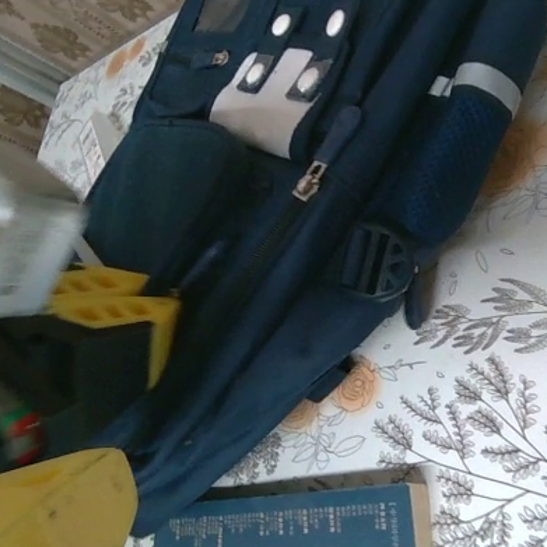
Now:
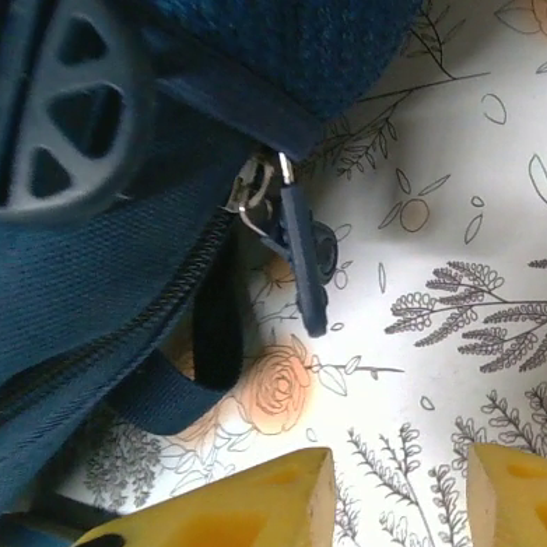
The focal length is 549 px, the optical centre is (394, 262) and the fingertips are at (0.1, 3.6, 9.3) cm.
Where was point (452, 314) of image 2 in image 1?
[447, 330]
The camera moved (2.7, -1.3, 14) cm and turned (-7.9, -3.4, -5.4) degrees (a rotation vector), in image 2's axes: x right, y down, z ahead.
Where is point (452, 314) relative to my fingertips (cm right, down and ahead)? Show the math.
Same point in image 1: (447, 330)
Lens distortion: small
Without the rotation = (447, 330) rotated by (7.9, 3.4, 5.4) degrees = (476, 260)
Shift in y = 260 − 314 = -54 px
Pixels from centre = 260 − 262 = -2 px
Depth = (focal length × move down − pixels from centre × move ahead) ÷ shift = (549 × (-1.3) − (-2) × 14) ÷ (-54) = (-713.7 − (-28)) ÷ (-54) = -685.7 ÷ (-54) = 12.7 cm
Right of the camera = (x − centre x) × depth ÷ focal length = (452 − 394) × 12.7 ÷ 549 = 1.3 cm
Down from the camera = (y − centre y) × depth ÷ focal length = (314 − 262) × 12.7 ÷ 549 = 1.2 cm
From the fingertips = (right, down, depth) − fingertips = (1.3, 1.2, 12.7) − (0.1, 3.6, 9.3) = (1.2, -2.4, 3.4) cm
Is that point where the fingertips would close? no
